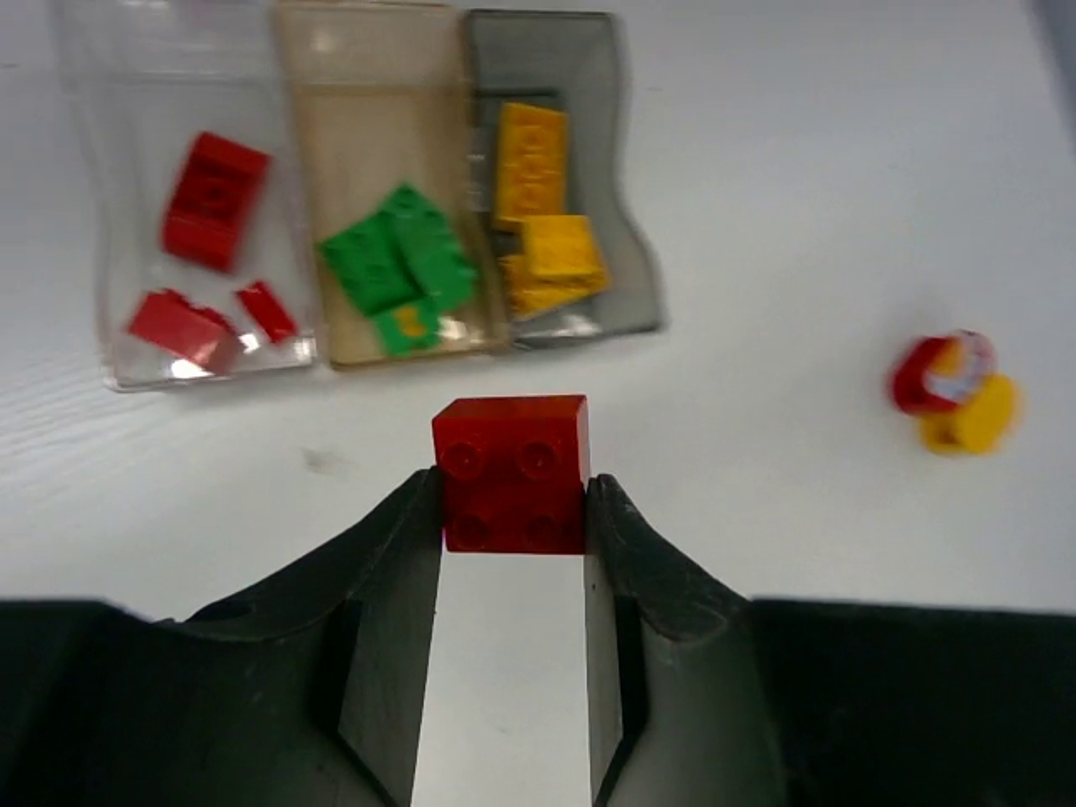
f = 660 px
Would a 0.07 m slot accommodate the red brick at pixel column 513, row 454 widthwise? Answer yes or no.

yes

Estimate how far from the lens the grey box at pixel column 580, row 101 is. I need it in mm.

It's 363 mm away.

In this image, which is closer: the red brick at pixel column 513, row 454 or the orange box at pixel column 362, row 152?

The red brick is closer to the camera.

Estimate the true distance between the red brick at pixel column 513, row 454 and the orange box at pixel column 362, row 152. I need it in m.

~0.269 m

